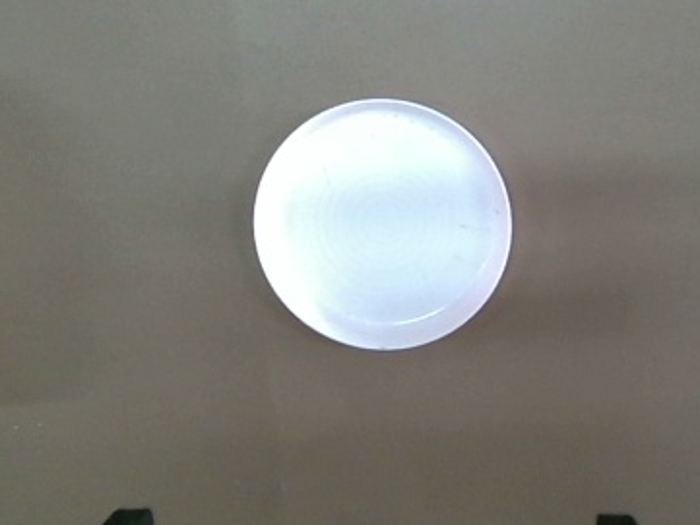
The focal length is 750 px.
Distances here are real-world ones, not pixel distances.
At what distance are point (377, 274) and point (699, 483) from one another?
0.315 m

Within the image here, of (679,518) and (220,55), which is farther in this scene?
(679,518)

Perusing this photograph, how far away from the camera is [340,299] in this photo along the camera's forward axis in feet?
1.885

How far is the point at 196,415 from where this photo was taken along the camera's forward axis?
0.619m

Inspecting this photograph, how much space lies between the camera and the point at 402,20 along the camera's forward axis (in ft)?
1.704

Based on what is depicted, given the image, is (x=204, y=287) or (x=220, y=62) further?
(x=204, y=287)

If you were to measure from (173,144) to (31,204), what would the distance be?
0.392ft

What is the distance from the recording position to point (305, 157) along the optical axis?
21.57 inches

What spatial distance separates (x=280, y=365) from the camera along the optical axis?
1.965 feet

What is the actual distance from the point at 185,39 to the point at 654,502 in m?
0.512

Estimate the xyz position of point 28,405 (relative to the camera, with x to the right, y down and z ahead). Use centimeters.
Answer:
(-25.7, 11.6, 63.4)

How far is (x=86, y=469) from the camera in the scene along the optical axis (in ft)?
2.113

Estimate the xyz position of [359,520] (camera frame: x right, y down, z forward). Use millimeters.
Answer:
(9, 215, 628)

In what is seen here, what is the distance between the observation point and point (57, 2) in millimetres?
545

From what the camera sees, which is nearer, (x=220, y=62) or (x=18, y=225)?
(x=220, y=62)

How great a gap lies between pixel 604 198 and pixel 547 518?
27.1 cm

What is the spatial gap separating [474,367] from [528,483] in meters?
0.112

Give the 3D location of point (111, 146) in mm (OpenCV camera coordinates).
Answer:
(-172, -85, 568)

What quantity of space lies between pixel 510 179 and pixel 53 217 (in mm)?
343

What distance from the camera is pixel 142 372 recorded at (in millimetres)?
614

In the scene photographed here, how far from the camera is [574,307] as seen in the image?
0.559 metres
